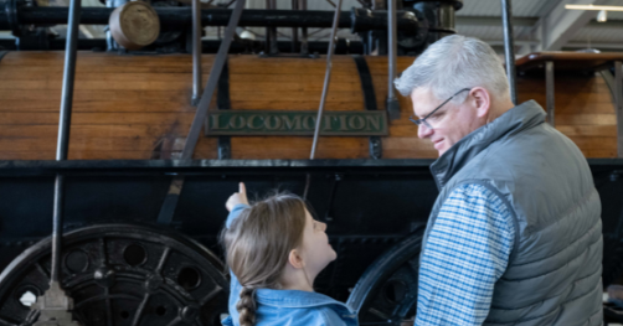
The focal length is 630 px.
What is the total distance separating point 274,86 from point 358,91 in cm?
46

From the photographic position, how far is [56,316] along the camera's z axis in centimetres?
284

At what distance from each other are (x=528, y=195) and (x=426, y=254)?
28cm

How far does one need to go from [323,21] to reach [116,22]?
119cm

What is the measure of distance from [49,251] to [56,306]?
0.87ft

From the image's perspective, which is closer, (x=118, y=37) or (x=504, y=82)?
(x=504, y=82)

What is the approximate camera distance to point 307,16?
3659 mm

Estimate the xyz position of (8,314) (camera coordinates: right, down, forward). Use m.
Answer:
(-1.44, 0.72, 2.95)

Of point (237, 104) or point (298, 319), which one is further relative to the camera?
point (237, 104)

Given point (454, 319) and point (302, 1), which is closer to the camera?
point (454, 319)

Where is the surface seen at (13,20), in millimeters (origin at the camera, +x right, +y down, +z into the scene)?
(-1632, -780, 3431)

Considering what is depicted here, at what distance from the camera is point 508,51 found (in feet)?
9.38

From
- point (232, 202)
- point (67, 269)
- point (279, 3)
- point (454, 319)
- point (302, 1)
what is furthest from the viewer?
point (279, 3)

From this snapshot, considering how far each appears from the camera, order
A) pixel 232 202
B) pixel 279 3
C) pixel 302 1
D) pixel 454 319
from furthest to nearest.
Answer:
pixel 279 3, pixel 302 1, pixel 232 202, pixel 454 319

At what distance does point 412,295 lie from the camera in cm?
319

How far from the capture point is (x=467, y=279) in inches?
55.2

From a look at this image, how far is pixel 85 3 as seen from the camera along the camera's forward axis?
14963 millimetres

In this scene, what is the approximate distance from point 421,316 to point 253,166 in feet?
5.06

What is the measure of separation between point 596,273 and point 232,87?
7.44 ft

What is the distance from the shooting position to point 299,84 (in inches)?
137

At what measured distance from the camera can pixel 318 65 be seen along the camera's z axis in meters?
3.61

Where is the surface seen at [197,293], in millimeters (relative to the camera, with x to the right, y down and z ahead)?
(-554, 636, 3051)

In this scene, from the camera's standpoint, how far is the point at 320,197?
10.8 ft
